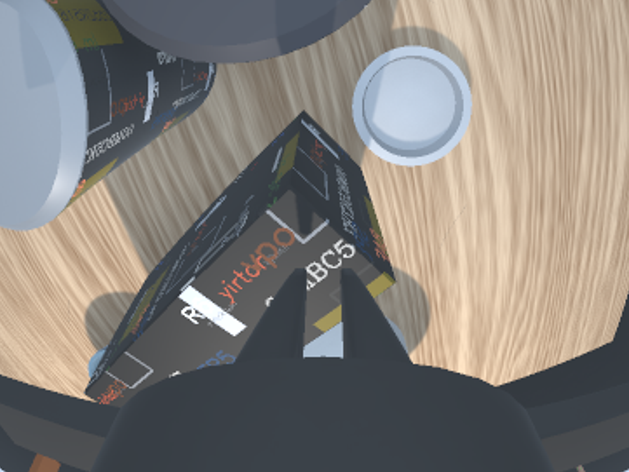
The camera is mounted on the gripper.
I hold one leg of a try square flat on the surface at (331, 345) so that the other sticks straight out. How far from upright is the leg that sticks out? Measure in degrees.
90
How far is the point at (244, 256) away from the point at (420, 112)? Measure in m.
0.125
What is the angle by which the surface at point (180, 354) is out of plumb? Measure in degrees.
90
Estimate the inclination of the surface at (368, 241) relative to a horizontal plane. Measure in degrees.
90
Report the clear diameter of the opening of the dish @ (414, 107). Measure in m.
0.052
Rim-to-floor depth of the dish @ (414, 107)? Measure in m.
0.007
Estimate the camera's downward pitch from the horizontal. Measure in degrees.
60
